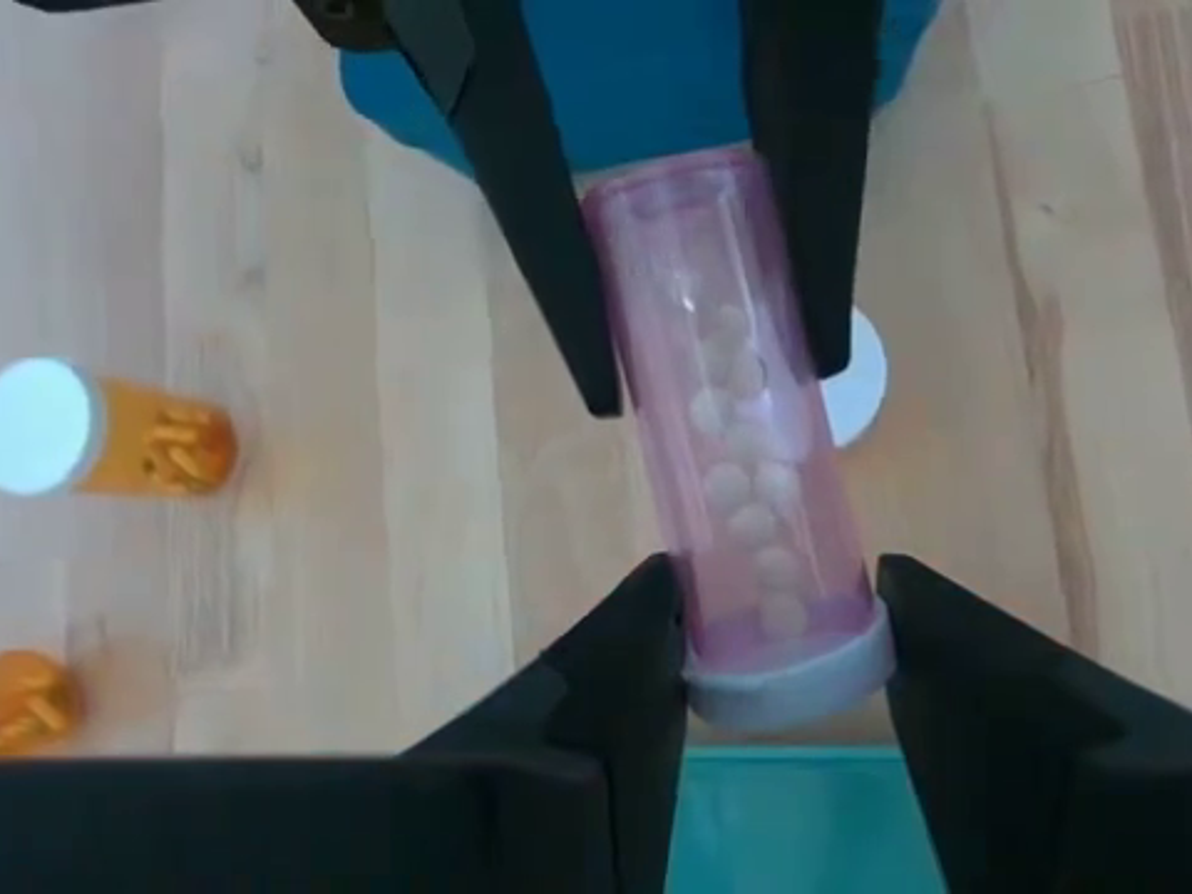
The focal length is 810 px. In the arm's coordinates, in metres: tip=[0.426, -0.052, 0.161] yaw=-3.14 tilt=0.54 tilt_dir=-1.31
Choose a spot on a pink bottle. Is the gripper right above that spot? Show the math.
Pink bottle: at (788, 622)
Spot straight below the gripper: (788, 594)
Error right in the image: about 0.001 m
Error up in the image: about -0.003 m
Image right, in the arm's axes = (cos(yaw), sin(yaw)) = (cos(-3.14), sin(-3.14)) = (-1.000, -0.002)
Image up, in the arm's axes = (-sin(yaw), cos(yaw)) = (0.002, -1.000)
Move = error right * image right + error up * image up = 0.001 * (-1.000, -0.002) + (-0.003) * (0.002, -1.000) = (-0.001, 0.003) m
Goal = tip + move = (0.426, -0.052) + (-0.001, 0.003) = (0.425, -0.049) m
Distance to move = sqrt((-0.001)^2 + 0.003^2) = 0.003 m
Lined up (within 0.02 m)? 0.003 < 0.02, so yes
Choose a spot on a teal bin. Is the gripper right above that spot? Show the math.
Teal bin: at (798, 820)
Spot straight below the gripper: (788, 594)
Error right in the image: about -0.009 m
Error up in the image: about -0.072 m
Image right, in the arm's axes = (cos(yaw), sin(yaw)) = (cos(-3.14), sin(-3.14)) = (-1.000, -0.002)
Image up, in the arm's axes = (-sin(yaw), cos(yaw)) = (0.002, -1.000)
Move = error right * image right + error up * image up = -0.009 * (-1.000, -0.002) + (-0.072) * (0.002, -1.000) = (0.009, 0.072) m
Goal = tip + move = (0.426, -0.052) + (0.009, 0.072) = (0.435, 0.020) m
Distance to move = sqrt(0.009^2 + 0.072^2) = 0.073 m
Lined up (within 0.02 m)? 0.073 >= 0.02, so no
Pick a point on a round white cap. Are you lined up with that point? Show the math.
Round white cap: at (860, 396)
Spot straight below the gripper: (788, 594)
Error right in the image: about 0.013 m
Error up in the image: about 0.051 m
Image right, in the arm's axes = (cos(yaw), sin(yaw)) = (cos(-3.14), sin(-3.14)) = (-1.000, -0.002)
Image up, in the arm's axes = (-sin(yaw), cos(yaw)) = (0.002, -1.000)
Move = error right * image right + error up * image up = 0.013 * (-1.000, -0.002) + 0.051 * (0.002, -1.000) = (-0.013, -0.051) m
Goal = tip + move = (0.426, -0.052) + (-0.013, -0.051) = (0.413, -0.103) m
Distance to move = sqrt((-0.013)^2 + (-0.051)^2) = 0.053 m
Lined up (within 0.02 m)? 0.053 >= 0.02, so no
